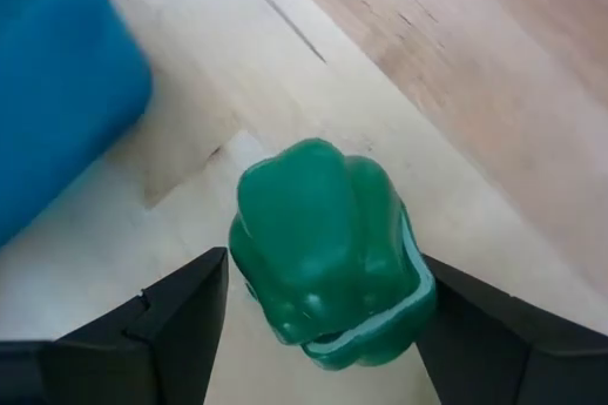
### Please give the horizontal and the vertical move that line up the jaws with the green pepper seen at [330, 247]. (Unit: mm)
1 millimeter right and 19 millimeters up in the tool frame.

